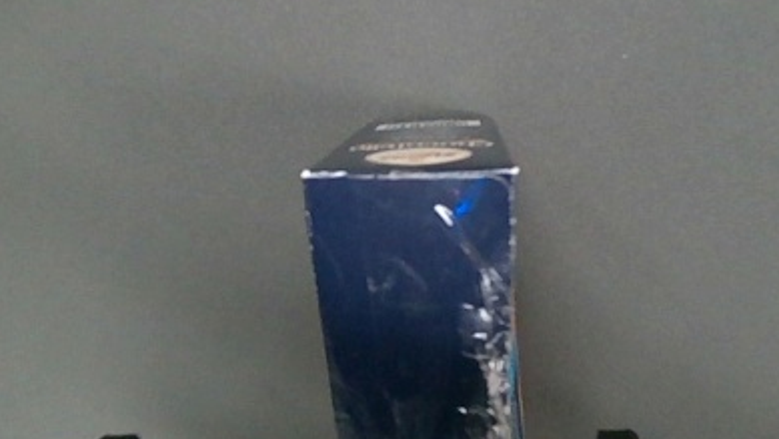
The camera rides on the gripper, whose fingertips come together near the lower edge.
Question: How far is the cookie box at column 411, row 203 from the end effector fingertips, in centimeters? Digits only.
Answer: 6.1

